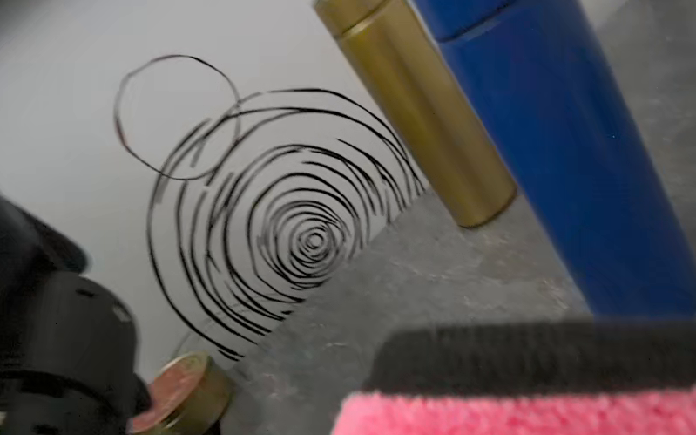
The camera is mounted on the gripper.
The depth of the spot at pixel (489, 104) is 10 inches.
From the viewpoint of this photo, the spot at pixel (94, 182) is 25 inches away.
The distance from the camera to the spot at pixel (317, 128) is 27 inches.
Relative to the camera, the spot at pixel (531, 83) is deeper than the spot at pixel (420, 379) by 7 inches.
From the spot at pixel (531, 83) to the spot at pixel (420, 379) it is 8 inches.
The spot at pixel (129, 357) sits 8 inches from the camera.
Looking through the camera, the spot at pixel (204, 215) is about 27 inches away.
A straight line from the spot at pixel (317, 128) to the spot at pixel (94, 182) would be 9 inches long.
